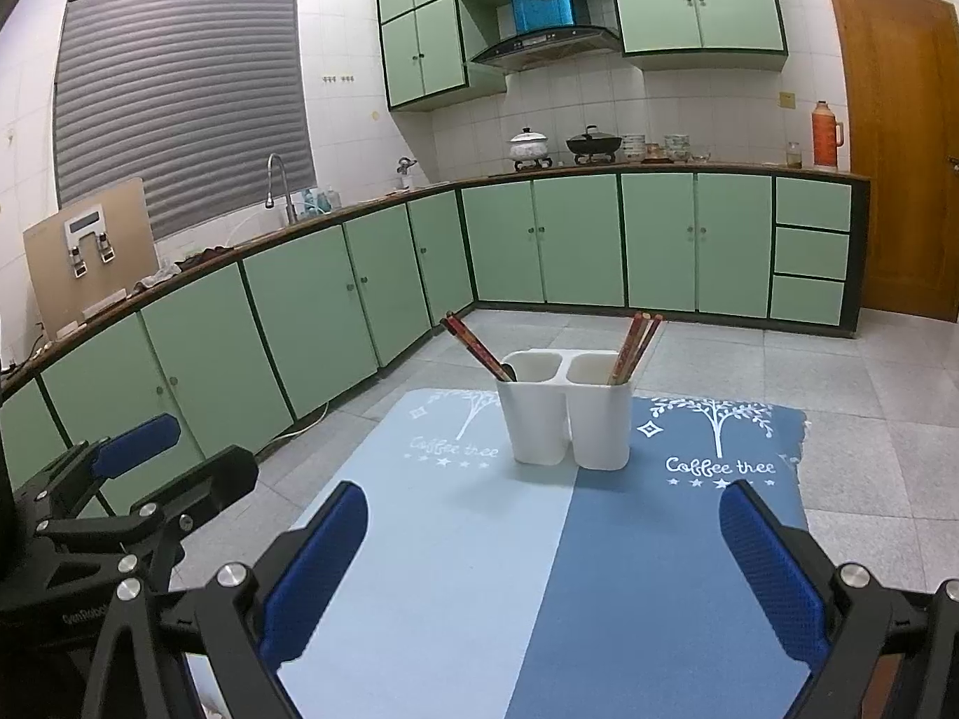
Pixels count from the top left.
The breadth of the white two-part utensil holder @ <560, 403> is about 142 mm.
Of the two, the white two-part utensil holder @ <560, 403> and the thin stick @ <638, 318>, the farther is the white two-part utensil holder.
